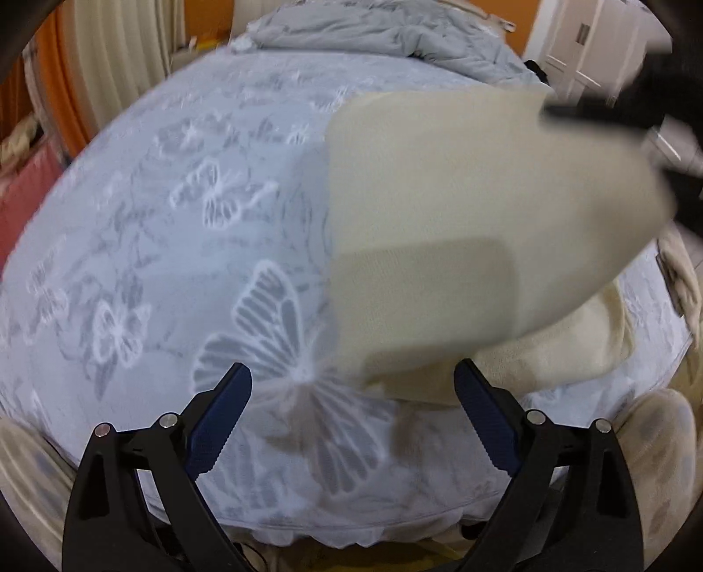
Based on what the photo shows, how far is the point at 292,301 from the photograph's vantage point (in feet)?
0.616

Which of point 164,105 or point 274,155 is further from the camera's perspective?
point 164,105

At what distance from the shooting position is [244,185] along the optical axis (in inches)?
9.60

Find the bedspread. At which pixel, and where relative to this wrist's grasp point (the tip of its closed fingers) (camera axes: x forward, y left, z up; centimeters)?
(175, 219), offset (8.3, 16.7, 9.8)

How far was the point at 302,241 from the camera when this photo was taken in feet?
0.706

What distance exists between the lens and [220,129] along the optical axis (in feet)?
1.001

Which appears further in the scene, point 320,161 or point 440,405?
point 320,161

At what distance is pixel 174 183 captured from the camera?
239mm

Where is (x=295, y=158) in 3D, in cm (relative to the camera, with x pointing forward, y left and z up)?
(27.5, 6.1, 14.3)

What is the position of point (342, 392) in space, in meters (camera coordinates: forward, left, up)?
(0.159, 0.005, -0.066)

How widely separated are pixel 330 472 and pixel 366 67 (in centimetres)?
83.8

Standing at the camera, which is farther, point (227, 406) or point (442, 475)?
point (442, 475)

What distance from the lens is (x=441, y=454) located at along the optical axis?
5.65 inches

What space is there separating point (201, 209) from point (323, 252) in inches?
5.14

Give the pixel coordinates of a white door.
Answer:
(580, 38)

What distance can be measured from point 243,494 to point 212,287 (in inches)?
5.82

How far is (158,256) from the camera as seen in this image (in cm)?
19.1

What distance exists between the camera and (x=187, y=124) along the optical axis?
0.315m

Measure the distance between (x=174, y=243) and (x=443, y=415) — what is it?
25.3cm

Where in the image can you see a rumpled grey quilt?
[374, 31]
